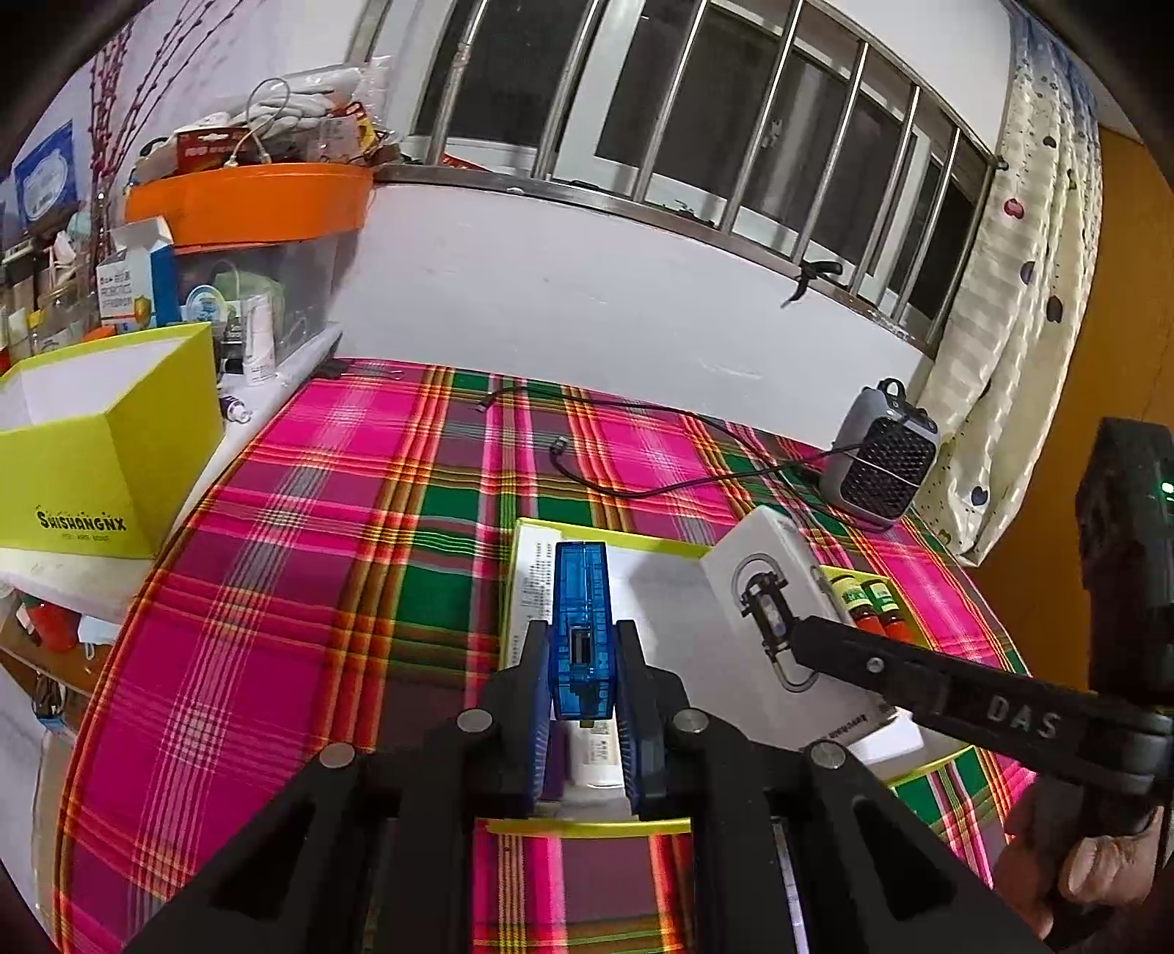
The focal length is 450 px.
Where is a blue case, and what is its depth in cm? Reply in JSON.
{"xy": [580, 627], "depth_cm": 11.7}
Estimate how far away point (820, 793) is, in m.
0.055
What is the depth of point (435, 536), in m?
0.254
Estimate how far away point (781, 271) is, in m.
0.582
